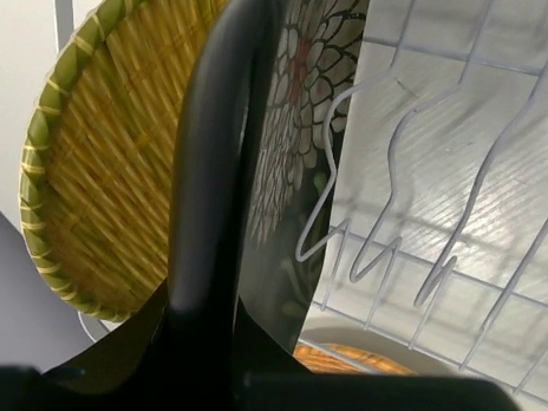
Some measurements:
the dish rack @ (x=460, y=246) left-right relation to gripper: right
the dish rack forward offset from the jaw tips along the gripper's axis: 8.3 centimetres
